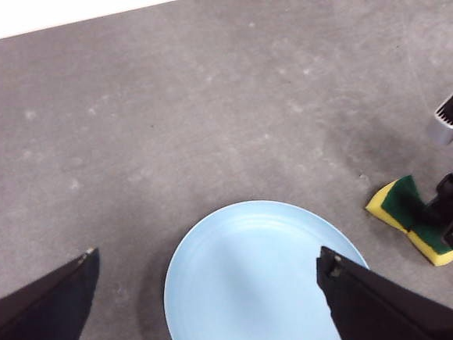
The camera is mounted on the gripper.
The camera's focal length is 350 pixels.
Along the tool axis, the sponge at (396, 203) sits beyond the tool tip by 252 millimeters.
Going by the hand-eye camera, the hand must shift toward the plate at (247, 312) down.
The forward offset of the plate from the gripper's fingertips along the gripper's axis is 165 millimeters.
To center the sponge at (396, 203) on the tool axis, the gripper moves 209 millimeters right and 84 millimeters down.
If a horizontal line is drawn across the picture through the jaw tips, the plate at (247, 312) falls below it.
